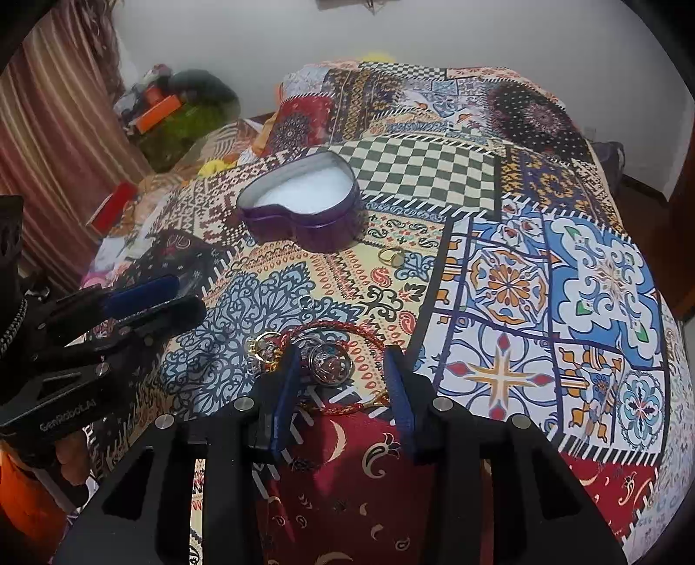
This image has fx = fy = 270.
Tell me how far into the scene the patchwork bedspread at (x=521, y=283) sits, measured from the camera. (in inches) Format: JSON
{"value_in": 5.9}

I'm wondering whether the round silver charm is less wide than 1.4 inches. Format: JSON
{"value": true}

Let me know the depth of the round silver charm. (in inches) Format: JSON
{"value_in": 5.3}

how far between the patchwork bedspread and the round silver charm at (x=329, y=360)
(in inches) Format: JSON
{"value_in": 5.3}

